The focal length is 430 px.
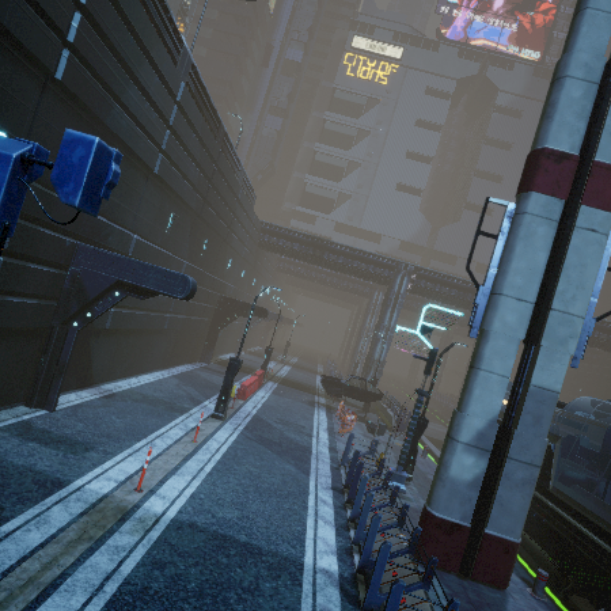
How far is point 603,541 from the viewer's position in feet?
31.4

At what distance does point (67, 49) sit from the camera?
1012 cm

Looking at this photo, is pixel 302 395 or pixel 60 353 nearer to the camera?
pixel 60 353

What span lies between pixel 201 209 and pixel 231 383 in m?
9.52

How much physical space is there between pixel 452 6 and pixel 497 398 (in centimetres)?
9157

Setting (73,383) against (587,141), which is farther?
(73,383)

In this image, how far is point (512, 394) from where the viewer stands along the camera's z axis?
1028 cm

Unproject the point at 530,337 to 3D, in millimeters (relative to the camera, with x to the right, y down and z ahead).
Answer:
(5180, 752, 10183)

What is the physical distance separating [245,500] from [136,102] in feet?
39.5

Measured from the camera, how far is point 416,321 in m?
66.9

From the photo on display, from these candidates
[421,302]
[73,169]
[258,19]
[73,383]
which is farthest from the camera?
[258,19]

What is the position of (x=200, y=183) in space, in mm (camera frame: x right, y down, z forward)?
(-5045, -5756, 20682)

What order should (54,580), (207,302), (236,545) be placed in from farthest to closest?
(207,302), (236,545), (54,580)

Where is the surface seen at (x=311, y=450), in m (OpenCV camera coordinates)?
(0.21, 5.65, 16.79)

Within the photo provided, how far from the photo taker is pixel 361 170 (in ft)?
258

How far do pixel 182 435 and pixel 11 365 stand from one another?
5.33 m

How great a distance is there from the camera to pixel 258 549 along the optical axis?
8.55 metres

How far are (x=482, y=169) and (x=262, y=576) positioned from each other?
82.2 m

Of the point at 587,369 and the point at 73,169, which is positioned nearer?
the point at 73,169

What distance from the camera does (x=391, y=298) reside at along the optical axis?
37012 millimetres

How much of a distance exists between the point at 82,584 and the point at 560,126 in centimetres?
1314

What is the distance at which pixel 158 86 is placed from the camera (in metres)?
14.4

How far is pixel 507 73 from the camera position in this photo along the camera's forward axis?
7876cm
